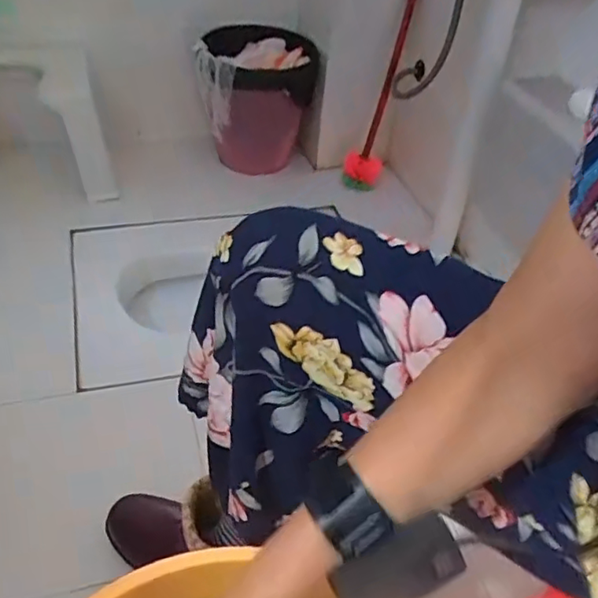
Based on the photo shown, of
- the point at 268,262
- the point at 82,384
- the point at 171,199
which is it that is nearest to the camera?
the point at 268,262

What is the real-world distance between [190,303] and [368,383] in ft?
2.933

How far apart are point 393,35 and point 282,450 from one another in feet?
3.511

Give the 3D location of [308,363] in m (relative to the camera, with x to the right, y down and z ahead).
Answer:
(0.007, 0.049, 0.449)

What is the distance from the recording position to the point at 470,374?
35.1 cm

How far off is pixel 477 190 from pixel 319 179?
0.564m

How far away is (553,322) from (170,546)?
0.542 metres

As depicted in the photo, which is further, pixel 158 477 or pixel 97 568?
pixel 158 477

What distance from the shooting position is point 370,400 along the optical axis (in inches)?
17.49

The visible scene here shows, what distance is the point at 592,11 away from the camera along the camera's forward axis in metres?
0.757

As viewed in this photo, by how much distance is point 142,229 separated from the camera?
127.8 centimetres

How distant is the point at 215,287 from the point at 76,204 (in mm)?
964

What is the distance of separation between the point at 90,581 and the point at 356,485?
482 millimetres

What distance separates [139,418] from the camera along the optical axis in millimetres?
959

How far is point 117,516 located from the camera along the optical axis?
715 millimetres

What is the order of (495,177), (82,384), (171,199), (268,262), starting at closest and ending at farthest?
(268,262) → (82,384) → (495,177) → (171,199)

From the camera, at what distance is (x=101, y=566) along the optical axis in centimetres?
69.3

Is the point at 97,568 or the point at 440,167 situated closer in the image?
the point at 97,568

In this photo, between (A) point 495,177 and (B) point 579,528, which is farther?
(A) point 495,177

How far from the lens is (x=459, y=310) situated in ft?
1.348

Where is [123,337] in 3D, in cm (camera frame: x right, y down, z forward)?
(-28.7, 6.3, 97.4)

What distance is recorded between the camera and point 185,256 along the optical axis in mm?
1260

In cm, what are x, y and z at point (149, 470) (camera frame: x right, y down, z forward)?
(-24.8, 28.5, 98.8)
